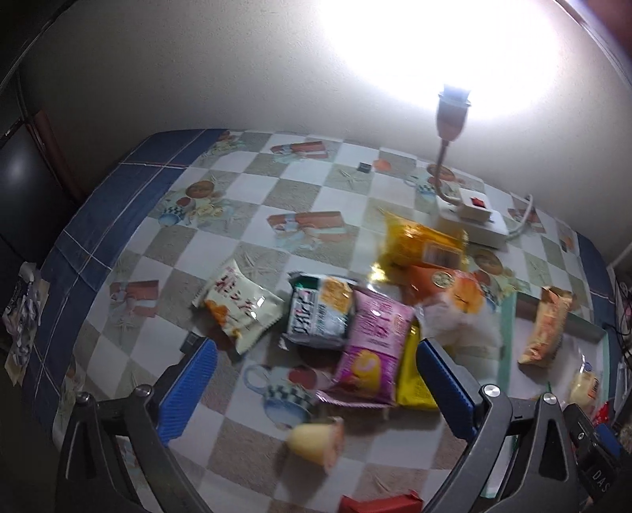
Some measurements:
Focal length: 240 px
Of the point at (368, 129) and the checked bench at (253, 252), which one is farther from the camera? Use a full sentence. Between the checked bench at (253, 252) and the point at (368, 129), the more distant from the lens is the point at (368, 129).
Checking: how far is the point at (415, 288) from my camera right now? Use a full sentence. From the lens, the point at (415, 288) is about 21.7 centimeters away.
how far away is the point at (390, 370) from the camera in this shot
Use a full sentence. Measured from the camera, the point at (390, 370) is 17.2 centimeters away.
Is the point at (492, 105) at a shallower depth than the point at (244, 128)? Yep
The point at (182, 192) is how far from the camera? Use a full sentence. The z-distance from the camera to the point at (182, 192) is 32.7 centimeters.
